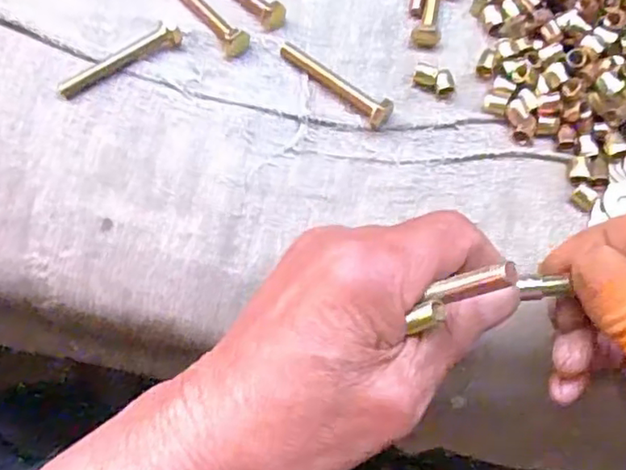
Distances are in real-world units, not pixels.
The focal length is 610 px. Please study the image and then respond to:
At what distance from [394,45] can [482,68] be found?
1.80 inches

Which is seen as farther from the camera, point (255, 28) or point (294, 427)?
point (255, 28)

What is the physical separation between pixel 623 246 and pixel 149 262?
0.193 m

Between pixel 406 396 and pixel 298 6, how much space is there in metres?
0.219

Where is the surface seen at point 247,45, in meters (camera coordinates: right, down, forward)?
(-0.033, -0.096, 0.312)

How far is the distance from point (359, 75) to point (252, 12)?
0.067 metres

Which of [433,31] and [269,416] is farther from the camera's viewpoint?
[433,31]

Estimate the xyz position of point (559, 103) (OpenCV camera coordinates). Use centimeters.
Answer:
(12.0, -6.4, 29.7)

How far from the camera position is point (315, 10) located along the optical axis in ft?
1.054

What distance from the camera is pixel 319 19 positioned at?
0.319 meters

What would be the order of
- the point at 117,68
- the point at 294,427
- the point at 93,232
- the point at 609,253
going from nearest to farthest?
1. the point at 294,427
2. the point at 609,253
3. the point at 93,232
4. the point at 117,68

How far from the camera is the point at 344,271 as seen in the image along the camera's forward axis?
0.613 ft

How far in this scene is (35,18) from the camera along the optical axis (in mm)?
309

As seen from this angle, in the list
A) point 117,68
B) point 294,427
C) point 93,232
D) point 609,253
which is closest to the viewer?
point 294,427

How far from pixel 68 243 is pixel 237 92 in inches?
4.24

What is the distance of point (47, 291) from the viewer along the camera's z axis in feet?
0.918

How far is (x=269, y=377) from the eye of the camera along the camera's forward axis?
18.6 cm

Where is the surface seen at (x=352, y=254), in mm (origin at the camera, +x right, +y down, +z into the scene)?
(12, 6, 189)

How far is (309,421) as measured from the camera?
183 mm

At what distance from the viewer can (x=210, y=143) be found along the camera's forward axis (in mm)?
292

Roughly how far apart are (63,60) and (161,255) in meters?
0.113

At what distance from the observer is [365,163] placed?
0.966ft
